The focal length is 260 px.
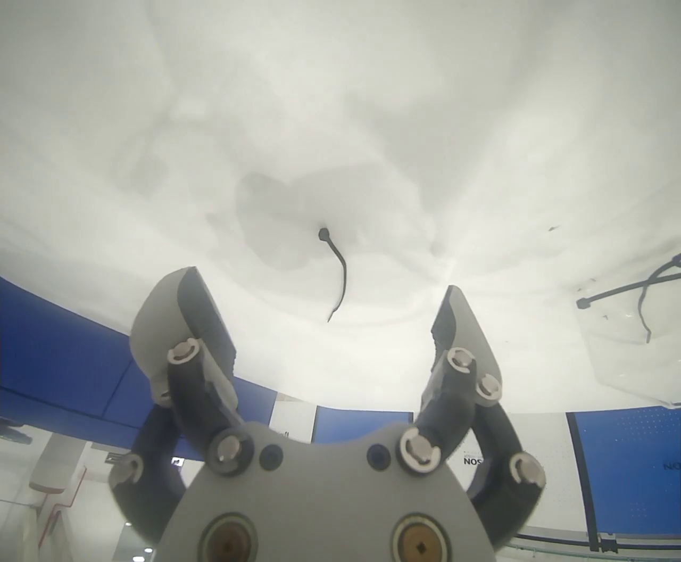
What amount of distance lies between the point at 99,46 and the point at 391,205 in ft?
0.371

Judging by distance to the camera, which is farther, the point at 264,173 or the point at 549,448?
the point at 549,448

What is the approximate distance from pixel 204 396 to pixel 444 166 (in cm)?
10.7

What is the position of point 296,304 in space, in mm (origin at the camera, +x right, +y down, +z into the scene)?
(-26, 18, 193)

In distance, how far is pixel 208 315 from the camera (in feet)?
0.343

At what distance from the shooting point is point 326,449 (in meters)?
0.060

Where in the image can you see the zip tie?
(345, 272)

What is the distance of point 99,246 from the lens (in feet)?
0.559

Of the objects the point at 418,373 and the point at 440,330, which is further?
the point at 418,373

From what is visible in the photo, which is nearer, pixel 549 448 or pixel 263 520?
pixel 263 520

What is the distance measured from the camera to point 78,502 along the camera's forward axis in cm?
423.6

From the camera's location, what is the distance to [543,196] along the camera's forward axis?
90 mm

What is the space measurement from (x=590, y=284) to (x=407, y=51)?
5.61 inches

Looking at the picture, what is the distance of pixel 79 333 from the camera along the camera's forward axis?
0.340 m

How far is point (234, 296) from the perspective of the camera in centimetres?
19.9

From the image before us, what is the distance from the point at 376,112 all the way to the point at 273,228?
72mm

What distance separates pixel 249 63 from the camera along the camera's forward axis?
0.071 metres

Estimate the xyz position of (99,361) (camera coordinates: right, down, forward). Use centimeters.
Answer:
(-33.8, 11.7, 35.2)
